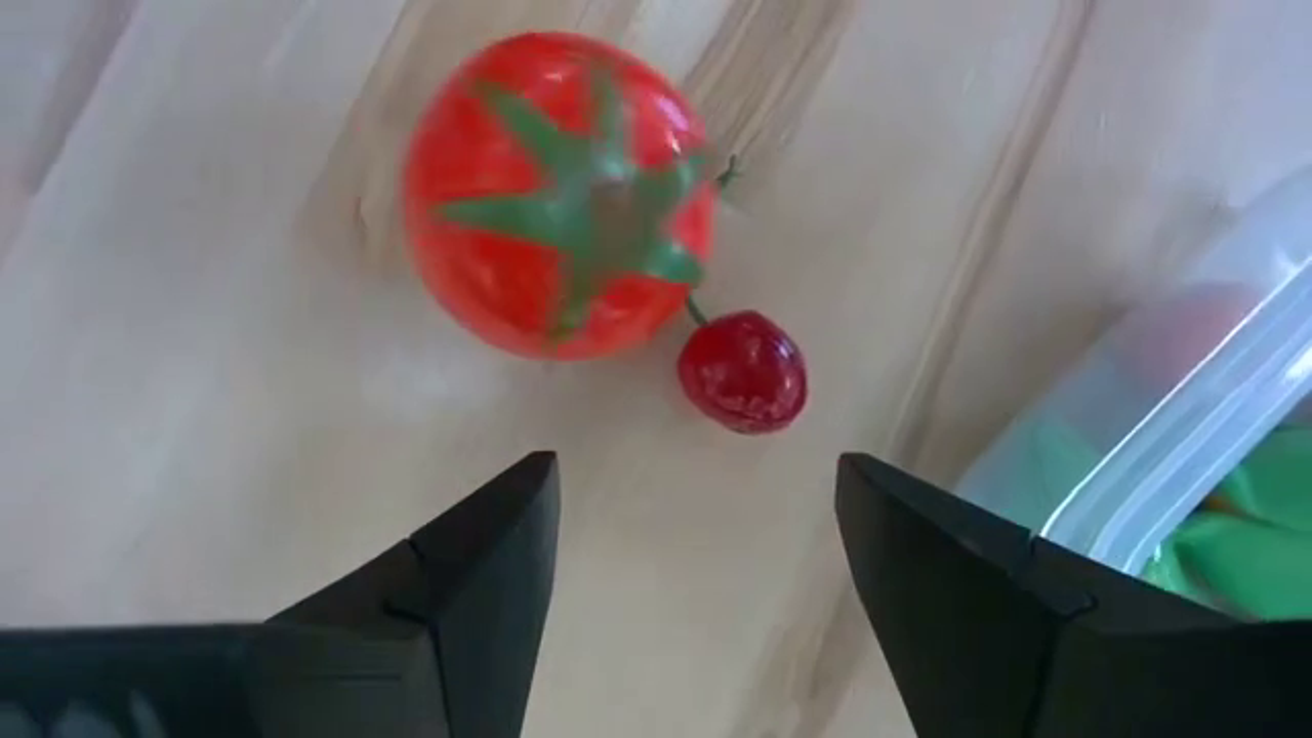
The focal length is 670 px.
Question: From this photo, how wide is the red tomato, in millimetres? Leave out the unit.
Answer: 51

